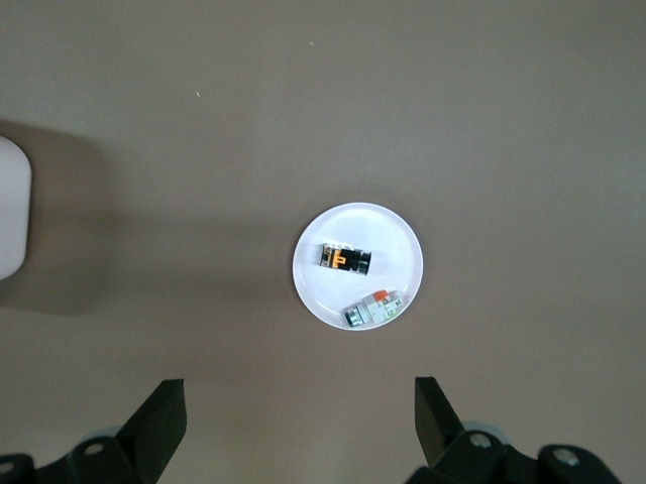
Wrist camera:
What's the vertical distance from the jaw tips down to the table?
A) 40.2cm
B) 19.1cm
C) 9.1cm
A
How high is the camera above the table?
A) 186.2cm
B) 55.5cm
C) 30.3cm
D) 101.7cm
B
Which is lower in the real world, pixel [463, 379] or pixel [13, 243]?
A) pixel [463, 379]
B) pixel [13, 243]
A
